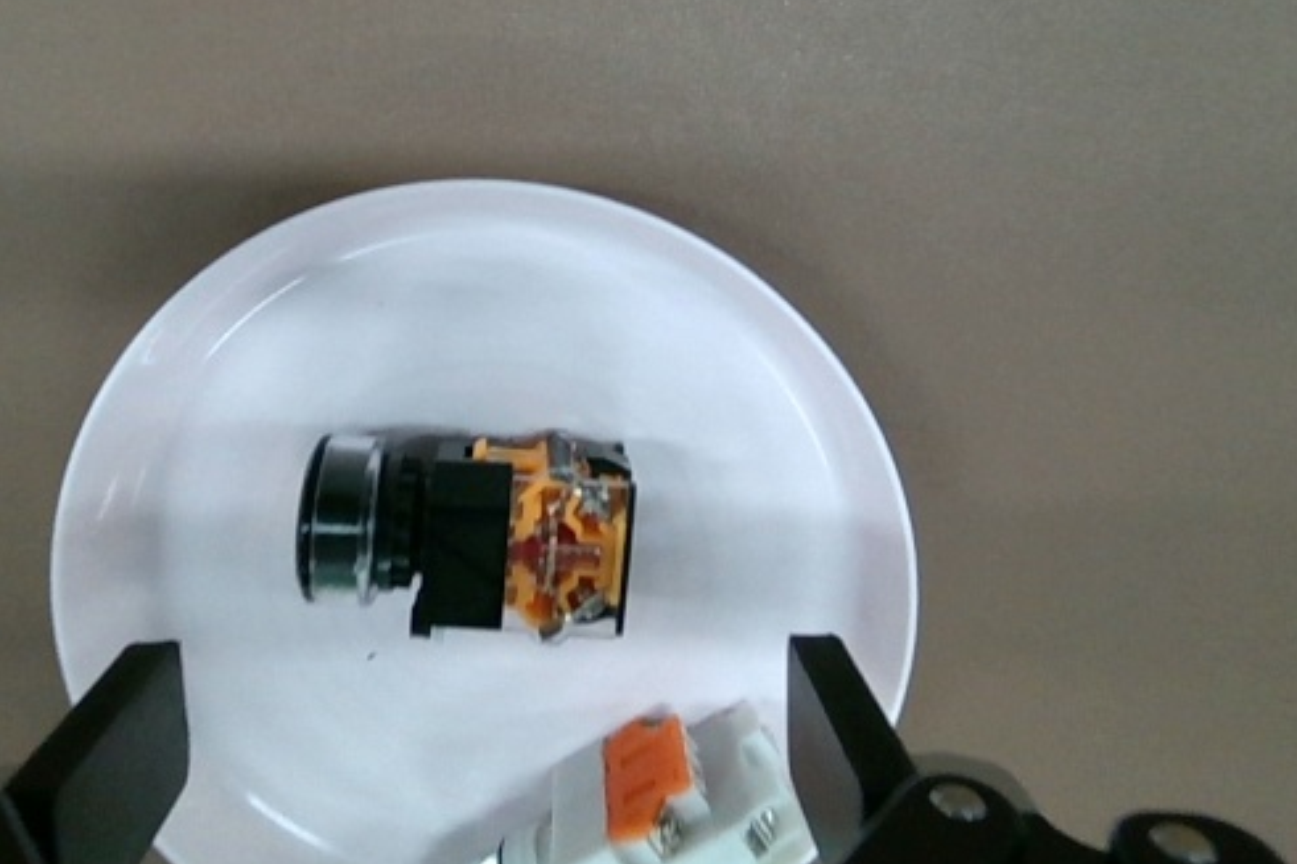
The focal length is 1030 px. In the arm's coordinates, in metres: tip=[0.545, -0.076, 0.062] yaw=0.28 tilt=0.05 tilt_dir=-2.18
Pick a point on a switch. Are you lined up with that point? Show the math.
Switch: pixel (468, 537)
Spot straight below the gripper: (502, 560)
Offset right in the image ≈ -0.007 m
Offset up in the image ≈ 0.005 m
Image right, in the arm's axes = (cos(yaw), sin(yaw)) = (cos(0.28), sin(0.28)) = (0.961, 0.276)
Image up, in the arm's axes = (-sin(yaw), cos(yaw)) = (-0.276, 0.961)
Move = offset right * image right + offset up * image up = -0.007 * (0.961, 0.276) + 0.005 * (-0.276, 0.961) = (-0.008, 0.003) m
New position = tip + move = (0.545, -0.076) + (-0.008, 0.003) = (0.537, -0.073) m
Distance to move = sqrt((-0.008)^2 + 0.003^2) = 0.009 m
Lined up (within 0.02 m)? 0.009 < 0.02, so yes
